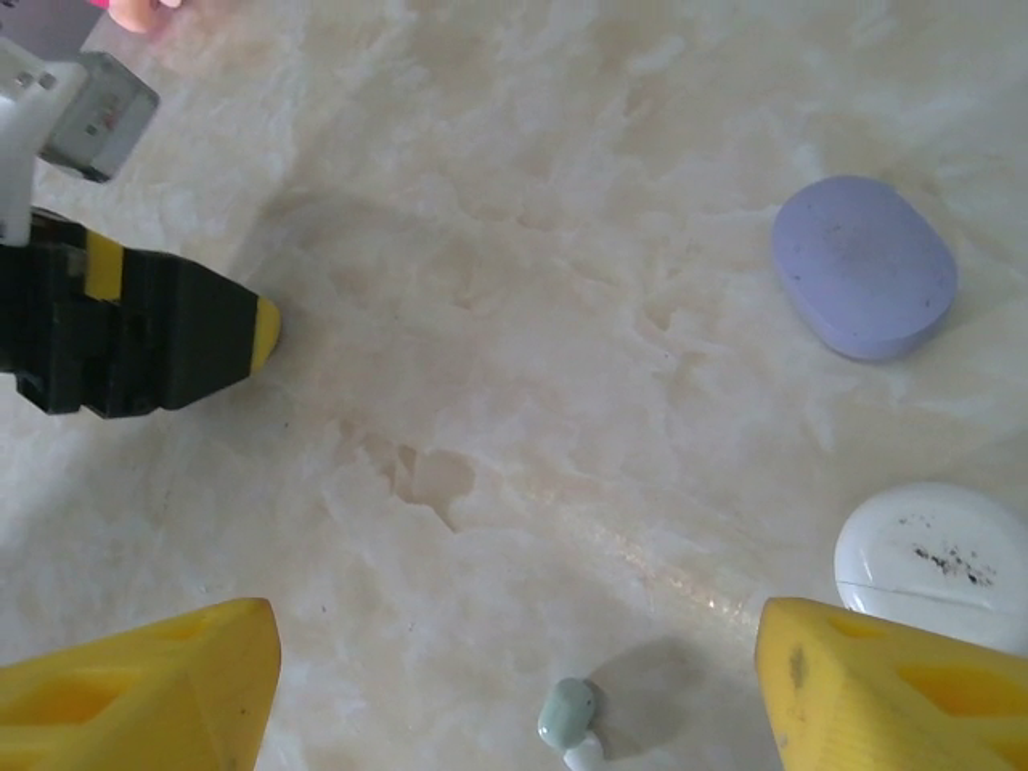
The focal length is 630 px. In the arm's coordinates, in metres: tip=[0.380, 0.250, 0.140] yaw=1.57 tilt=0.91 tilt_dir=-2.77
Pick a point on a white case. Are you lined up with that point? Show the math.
White case: at (932, 566)
Where the gripper would land if lowered straight down: (683, 634)
Offset right in the image ≈ 0.070 m
Offset up in the image ≈ 0.015 m
Image right, in the arm's axes = (cos(yaw), sin(yaw)) = (cos(1.57), sin(1.57)) = (0.001, 1.000)
Image up, in the arm's axes = (-sin(yaw), cos(yaw)) = (-1.000, 0.001)
Move = offset right · image right + offset up · image up = 0.070 · (0.001, 1.000) + 0.015 · (-1.000, 0.001) = (-0.015, 0.070) m
Goal = tip + move = (0.380, 0.250) + (-0.015, 0.070) = (0.365, 0.320) m
Distance to move = √((-0.015)² + 0.070²) = 0.072 m
Lined up (within 0.02 m)? 0.072 ≥ 0.02, so no
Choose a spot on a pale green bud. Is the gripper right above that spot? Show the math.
Pale green bud: at (566, 710)
Where the gripper would land if lowered straight down: (683, 634)
Offset right in the image ≈ -0.036 m
Offset up in the image ≈ -0.023 m
Image right, in the arm's axes = (cos(yaw), sin(yaw)) = (cos(1.57), sin(1.57)) = (0.001, 1.000)
Image up, in the arm's axes = (-sin(yaw), cos(yaw)) = (-1.000, 0.001)
Move = offset right · image right + offset up · image up = -0.036 · (0.001, 1.000) + (-0.023) · (-1.000, 0.001) = (0.023, -0.036) m
Goal = tip + move = (0.380, 0.250) + (0.023, -0.036) = (0.403, 0.214) m
Distance to move = √(0.023² + (-0.036)²) = 0.043 m
Lined up (within 0.02 m)? 0.043 ≥ 0.02, so no
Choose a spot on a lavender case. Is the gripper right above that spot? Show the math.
Lavender case: at (866, 265)
Where the gripper would land if lowered straight down: (683, 634)
Offset right in the image ≈ 0.070 m
Offset up in the image ≈ 0.100 m
Image right, in the arm's axes = (cos(yaw), sin(yaw)) = (cos(1.57), sin(1.57)) = (0.001, 1.000)
Image up, in the arm's axes = (-sin(yaw), cos(yaw)) = (-1.000, 0.001)
Move = offset right · image right + offset up · image up = 0.070 · (0.001, 1.000) + 0.100 · (-1.000, 0.001) = (-0.100, 0.070) m
Goal = tip + move = (0.380, 0.250) + (-0.100, 0.070) = (0.280, 0.320) m
Distance to move = √((-0.100)² + 0.070²) = 0.122 m
Lined up (within 0.02 m)? 0.122 ≥ 0.02, so no
